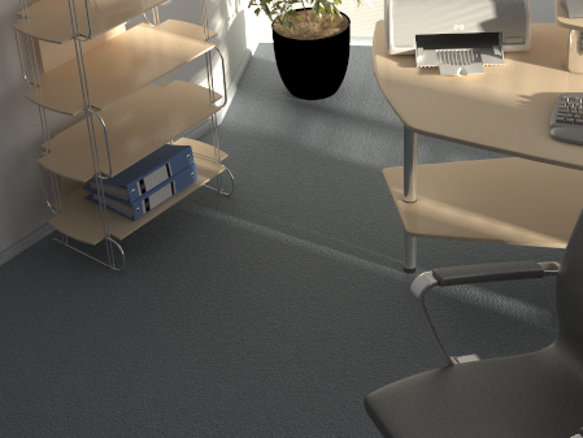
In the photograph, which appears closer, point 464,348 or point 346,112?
point 464,348

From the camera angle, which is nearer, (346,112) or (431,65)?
(431,65)

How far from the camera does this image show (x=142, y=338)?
3.64 m

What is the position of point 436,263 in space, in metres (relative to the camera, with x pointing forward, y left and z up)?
(3.90, -0.48, -0.14)

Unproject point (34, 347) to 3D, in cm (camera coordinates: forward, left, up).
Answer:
(362, 81, -41)

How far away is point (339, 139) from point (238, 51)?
2.59ft

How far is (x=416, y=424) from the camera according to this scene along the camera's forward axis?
8.26ft

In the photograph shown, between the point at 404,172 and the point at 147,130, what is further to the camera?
the point at 147,130

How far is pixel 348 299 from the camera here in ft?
12.3

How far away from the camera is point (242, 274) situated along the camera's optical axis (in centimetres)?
389

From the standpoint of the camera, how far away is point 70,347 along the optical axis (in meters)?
3.61

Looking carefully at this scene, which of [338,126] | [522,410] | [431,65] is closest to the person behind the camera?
[522,410]

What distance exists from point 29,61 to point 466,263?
1.62m

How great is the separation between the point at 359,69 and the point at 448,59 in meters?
1.61

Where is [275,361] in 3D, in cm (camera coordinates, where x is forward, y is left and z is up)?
(352, 5, -43)

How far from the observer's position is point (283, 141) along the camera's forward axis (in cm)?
461

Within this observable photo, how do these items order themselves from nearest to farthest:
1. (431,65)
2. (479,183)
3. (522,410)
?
(522,410) < (431,65) < (479,183)

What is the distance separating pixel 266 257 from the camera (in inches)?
156

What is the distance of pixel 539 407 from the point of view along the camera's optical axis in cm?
259

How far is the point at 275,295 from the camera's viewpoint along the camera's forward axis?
12.4ft

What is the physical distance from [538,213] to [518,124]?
52 cm

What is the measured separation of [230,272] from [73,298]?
53 cm

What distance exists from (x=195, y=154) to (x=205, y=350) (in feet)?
3.19
